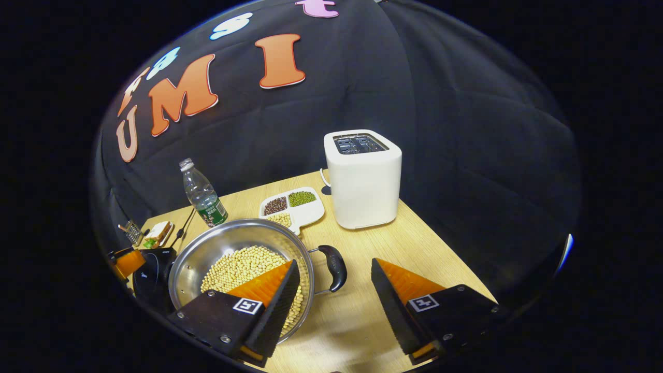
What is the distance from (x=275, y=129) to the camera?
20.71 inches

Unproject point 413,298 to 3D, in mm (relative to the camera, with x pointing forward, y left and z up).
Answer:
(72, -49, -74)

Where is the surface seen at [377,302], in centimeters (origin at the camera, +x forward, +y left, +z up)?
(16.7, -6.0, -16.9)

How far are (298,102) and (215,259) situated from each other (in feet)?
1.901

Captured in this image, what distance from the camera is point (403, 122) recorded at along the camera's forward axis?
0.594 metres

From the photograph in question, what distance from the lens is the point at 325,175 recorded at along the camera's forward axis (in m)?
0.531

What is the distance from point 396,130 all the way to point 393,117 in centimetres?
6.4

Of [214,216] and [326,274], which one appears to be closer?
[326,274]

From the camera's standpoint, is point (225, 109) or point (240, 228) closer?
point (240, 228)

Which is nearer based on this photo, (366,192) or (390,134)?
(366,192)

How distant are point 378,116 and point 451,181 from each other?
1.346 ft

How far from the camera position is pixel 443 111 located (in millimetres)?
448

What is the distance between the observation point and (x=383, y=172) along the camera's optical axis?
0.769 feet

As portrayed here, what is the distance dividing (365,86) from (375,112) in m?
0.128

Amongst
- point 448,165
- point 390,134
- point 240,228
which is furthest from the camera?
point 390,134

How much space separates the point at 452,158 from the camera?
0.493 m

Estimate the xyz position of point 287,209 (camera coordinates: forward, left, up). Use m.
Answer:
(0.369, 0.103, -0.050)

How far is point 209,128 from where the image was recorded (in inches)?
16.77

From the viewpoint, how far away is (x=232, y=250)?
0.263 meters

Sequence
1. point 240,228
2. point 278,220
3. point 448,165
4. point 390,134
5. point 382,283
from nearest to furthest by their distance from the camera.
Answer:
point 382,283
point 240,228
point 278,220
point 448,165
point 390,134

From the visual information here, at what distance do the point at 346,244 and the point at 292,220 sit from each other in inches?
4.93

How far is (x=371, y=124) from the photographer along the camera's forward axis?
1.956 ft

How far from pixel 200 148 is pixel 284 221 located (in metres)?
0.470
